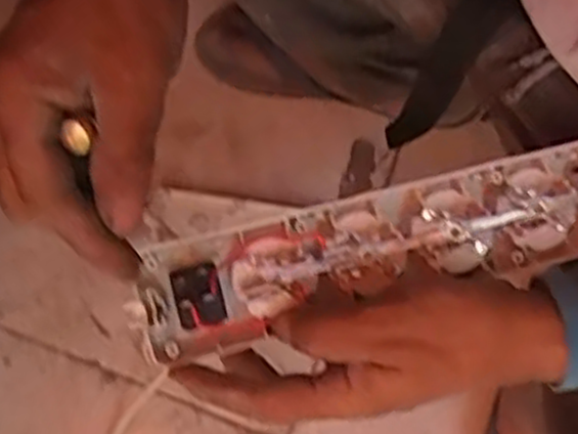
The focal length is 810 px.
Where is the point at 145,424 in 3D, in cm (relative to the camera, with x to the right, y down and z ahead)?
(-12.6, 18.3, 71.7)

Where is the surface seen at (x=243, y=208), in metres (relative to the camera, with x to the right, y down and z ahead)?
(-0.042, -0.008, 0.758)

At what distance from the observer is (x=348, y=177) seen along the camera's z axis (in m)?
0.766

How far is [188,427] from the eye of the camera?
71.5cm

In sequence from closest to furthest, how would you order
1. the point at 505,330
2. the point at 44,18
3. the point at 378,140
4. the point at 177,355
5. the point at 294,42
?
the point at 44,18 < the point at 505,330 < the point at 177,355 < the point at 294,42 < the point at 378,140

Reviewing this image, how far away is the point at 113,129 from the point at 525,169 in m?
0.206

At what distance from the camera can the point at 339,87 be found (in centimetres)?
73.0

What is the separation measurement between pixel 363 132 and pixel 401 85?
105 mm

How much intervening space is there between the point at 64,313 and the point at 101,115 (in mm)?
489

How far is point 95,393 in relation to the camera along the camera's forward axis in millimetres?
726

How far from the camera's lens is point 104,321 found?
29.26 inches

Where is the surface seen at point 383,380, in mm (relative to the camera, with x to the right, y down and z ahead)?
(40, 69, 338)

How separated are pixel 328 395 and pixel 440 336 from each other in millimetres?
55

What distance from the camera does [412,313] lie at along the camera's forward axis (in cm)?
33.5

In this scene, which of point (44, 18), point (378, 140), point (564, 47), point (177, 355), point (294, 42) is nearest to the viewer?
point (44, 18)

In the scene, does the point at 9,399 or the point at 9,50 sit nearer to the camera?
the point at 9,50

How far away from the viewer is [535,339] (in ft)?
1.095

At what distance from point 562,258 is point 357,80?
34.6 cm

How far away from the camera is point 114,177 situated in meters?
0.303

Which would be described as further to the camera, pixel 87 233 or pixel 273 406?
pixel 273 406

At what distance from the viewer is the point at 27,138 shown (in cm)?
28.9

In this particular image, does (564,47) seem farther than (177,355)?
Yes

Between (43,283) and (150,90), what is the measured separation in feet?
1.641
